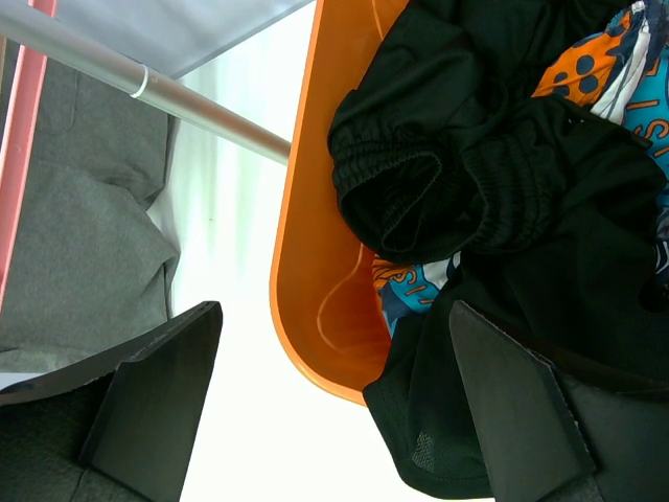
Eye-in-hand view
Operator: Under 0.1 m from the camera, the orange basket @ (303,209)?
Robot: No
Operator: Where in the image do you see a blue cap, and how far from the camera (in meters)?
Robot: Not found
